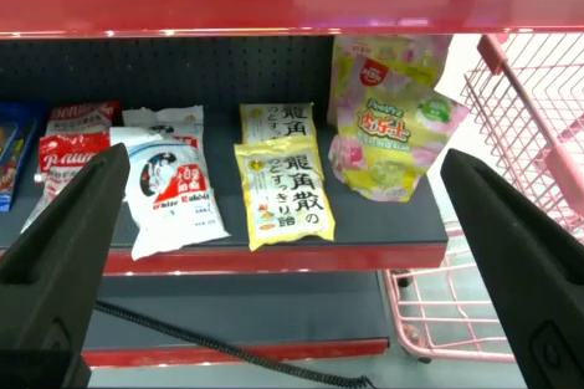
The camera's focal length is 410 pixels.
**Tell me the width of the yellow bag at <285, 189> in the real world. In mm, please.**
121 millimeters

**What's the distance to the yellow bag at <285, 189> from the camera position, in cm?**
61.8 centimeters

